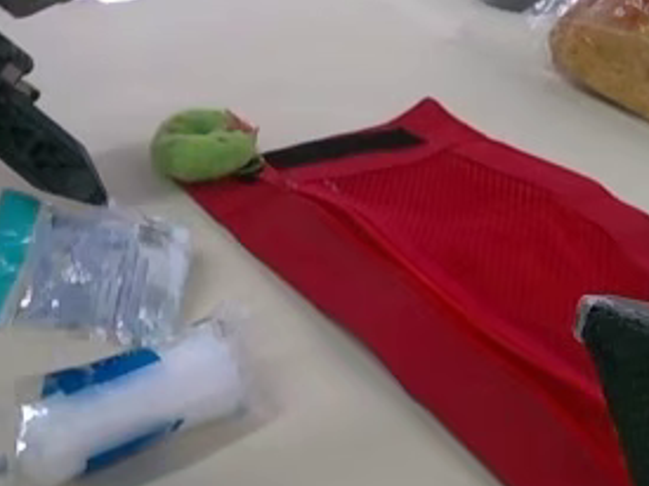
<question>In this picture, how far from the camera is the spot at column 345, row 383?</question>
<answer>36.3 cm</answer>
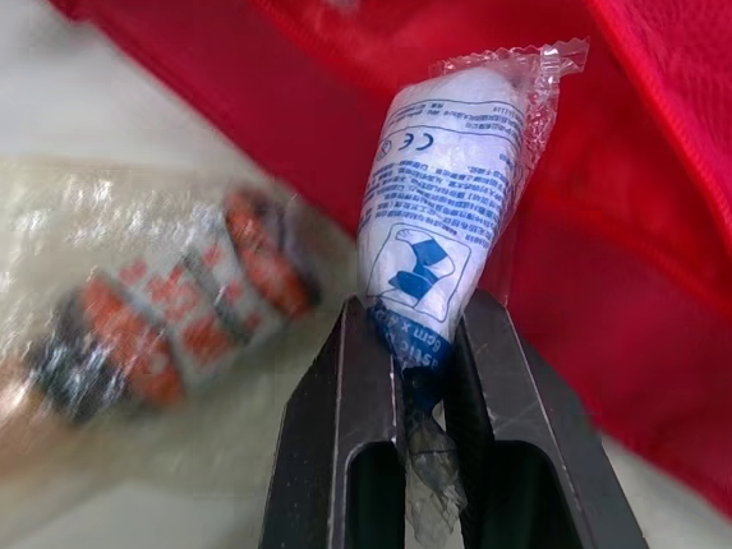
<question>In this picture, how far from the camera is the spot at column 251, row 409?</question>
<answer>9.2 cm</answer>
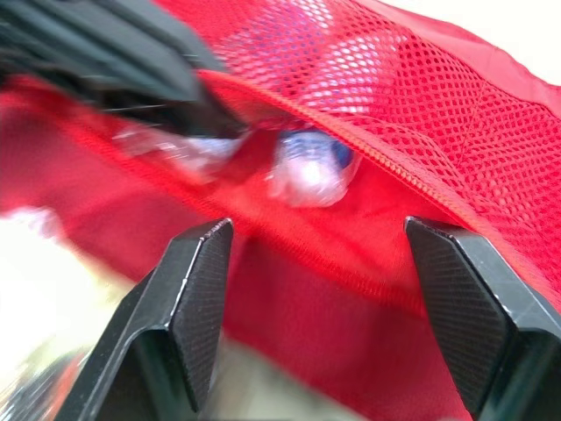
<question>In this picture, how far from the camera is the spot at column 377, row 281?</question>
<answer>10.9 cm</answer>
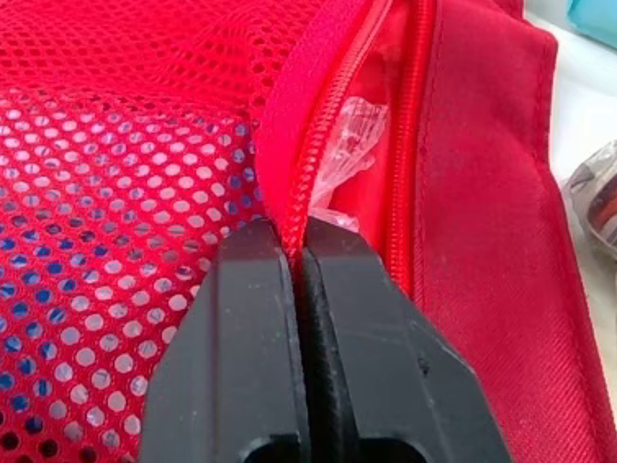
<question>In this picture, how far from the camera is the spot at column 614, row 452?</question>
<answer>12.3 cm</answer>
